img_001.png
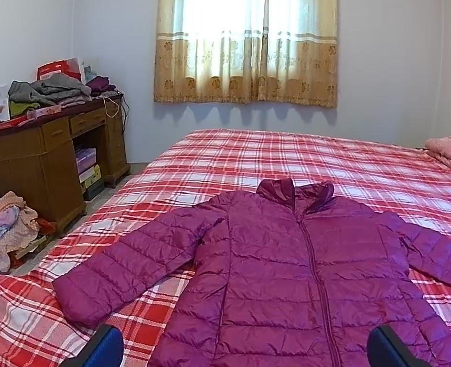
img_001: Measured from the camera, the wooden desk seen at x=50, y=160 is 1.56 m away.
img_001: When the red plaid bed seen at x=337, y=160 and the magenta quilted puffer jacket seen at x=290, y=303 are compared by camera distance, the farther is the red plaid bed.
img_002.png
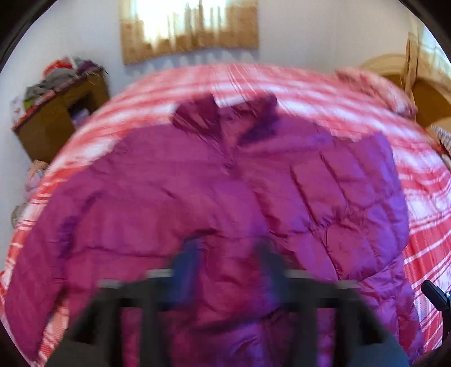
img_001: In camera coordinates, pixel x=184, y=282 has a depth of 0.45 m.
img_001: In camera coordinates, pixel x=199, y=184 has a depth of 0.84 m.
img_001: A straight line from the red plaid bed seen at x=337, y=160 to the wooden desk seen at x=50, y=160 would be 1.57 m long.
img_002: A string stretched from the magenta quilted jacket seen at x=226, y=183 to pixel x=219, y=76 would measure 0.65 m.
